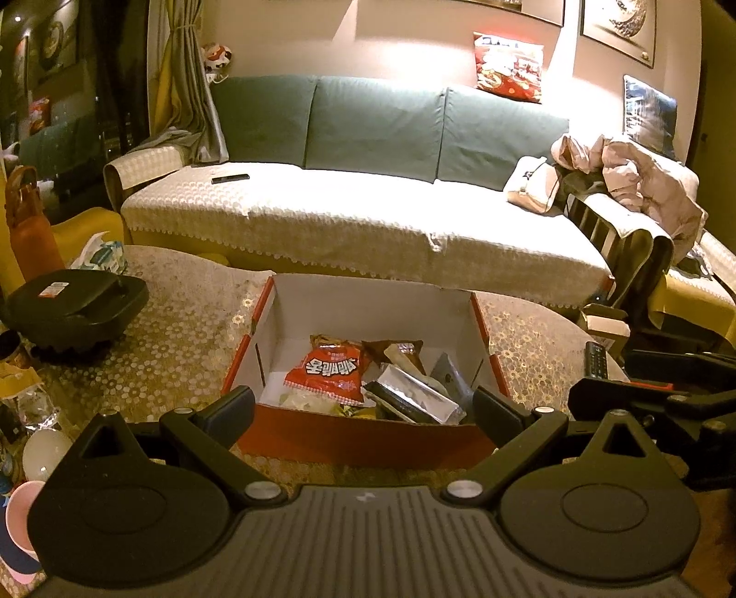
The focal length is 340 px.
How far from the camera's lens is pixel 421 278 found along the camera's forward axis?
1125mm

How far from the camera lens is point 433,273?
1105 millimetres

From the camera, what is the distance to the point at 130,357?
44.4 centimetres

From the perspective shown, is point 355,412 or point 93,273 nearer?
point 355,412

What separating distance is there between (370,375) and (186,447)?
37.8 cm

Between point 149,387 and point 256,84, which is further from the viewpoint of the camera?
point 256,84

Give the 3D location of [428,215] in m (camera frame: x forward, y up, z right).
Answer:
(1.144, 0.316, 0.220)

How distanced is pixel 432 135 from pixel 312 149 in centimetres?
57.5

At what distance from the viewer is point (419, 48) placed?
1.351 metres

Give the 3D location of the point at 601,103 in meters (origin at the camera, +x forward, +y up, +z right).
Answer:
(1.272, 1.092, 1.270)

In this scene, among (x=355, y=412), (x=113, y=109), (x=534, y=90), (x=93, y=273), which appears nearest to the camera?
(x=355, y=412)

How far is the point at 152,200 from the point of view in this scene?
3.795ft

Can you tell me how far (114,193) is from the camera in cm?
118.4

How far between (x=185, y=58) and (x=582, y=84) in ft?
6.645

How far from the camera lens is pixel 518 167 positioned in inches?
51.87

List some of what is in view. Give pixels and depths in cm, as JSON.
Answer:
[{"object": "green sofa", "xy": [377, 124], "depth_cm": 144.1}, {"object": "patterned table", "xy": [183, 322], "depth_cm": 52.2}, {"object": "red cardboard box", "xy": [368, 443], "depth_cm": 31.2}, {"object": "silver foil packet", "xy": [416, 397], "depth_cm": 36.7}]

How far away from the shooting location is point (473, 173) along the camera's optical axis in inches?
57.22

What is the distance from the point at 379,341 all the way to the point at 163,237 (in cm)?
116.6
